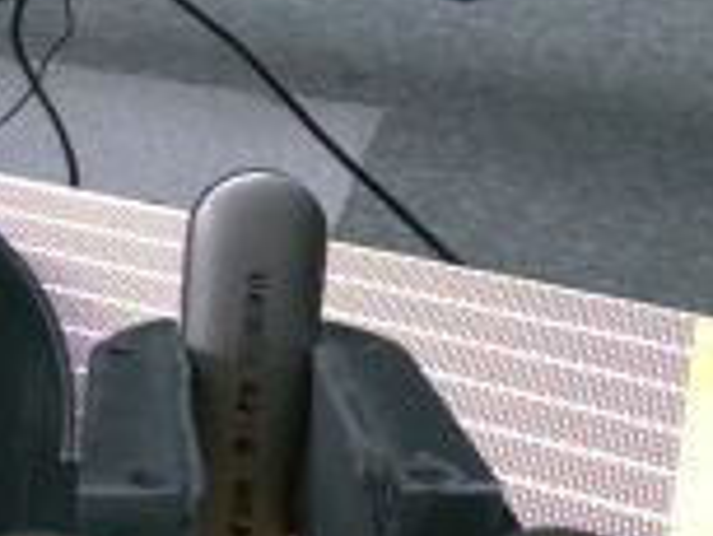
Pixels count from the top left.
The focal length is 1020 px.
1. Distance from camera to the silver fork at (244, 389): does it exceed 7.7 centimetres?
yes
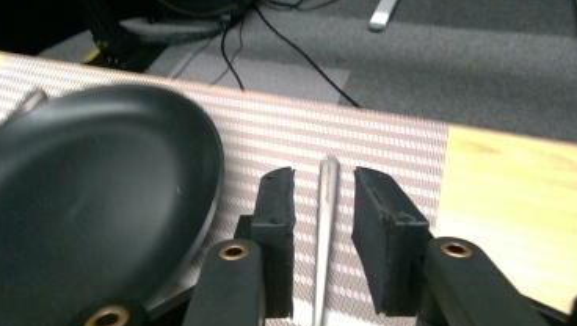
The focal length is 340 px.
2. Distance from camera to the fork at (322, 251): does it exceed 47 centimetres?
no
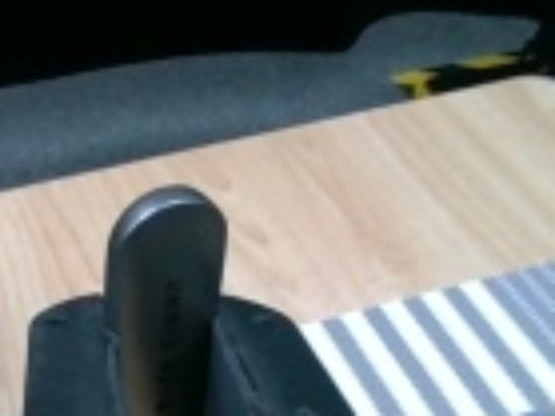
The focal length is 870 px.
3. Distance from camera to the metal utensil handle at (157, 354): does it exceed 13 centimetres?
no
